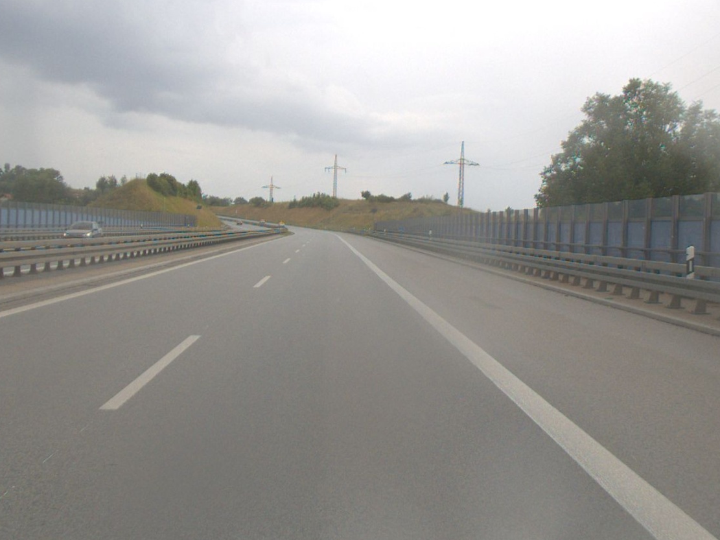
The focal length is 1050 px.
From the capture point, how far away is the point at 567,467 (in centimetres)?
675

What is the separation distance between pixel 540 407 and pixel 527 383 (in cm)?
139

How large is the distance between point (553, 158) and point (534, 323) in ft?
108

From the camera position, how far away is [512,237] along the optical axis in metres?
45.6

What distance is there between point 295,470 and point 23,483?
1.63 meters

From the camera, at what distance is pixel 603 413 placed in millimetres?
8777

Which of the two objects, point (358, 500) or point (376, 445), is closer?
point (358, 500)

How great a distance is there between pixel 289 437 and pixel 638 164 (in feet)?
121

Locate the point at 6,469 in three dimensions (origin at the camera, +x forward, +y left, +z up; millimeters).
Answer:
(6542, 2191, -1178)

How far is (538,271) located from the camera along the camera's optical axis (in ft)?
109

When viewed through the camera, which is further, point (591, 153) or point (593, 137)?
point (593, 137)

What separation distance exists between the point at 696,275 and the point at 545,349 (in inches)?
255

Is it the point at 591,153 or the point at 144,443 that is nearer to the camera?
the point at 144,443

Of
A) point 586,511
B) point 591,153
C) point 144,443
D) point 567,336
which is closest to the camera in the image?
point 586,511

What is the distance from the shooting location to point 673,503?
19.6ft

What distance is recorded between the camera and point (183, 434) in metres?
7.65

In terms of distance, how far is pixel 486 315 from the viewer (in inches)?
739

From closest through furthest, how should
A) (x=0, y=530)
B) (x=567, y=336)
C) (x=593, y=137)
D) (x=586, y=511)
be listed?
(x=0, y=530) < (x=586, y=511) < (x=567, y=336) < (x=593, y=137)

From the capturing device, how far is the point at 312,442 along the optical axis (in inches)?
295

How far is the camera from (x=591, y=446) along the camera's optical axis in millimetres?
7511

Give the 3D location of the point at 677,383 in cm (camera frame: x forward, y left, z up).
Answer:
(1054, -318, -108)

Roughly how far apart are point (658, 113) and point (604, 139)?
9.75 feet

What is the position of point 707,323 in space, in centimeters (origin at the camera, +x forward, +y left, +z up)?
(1669, -551, -80)
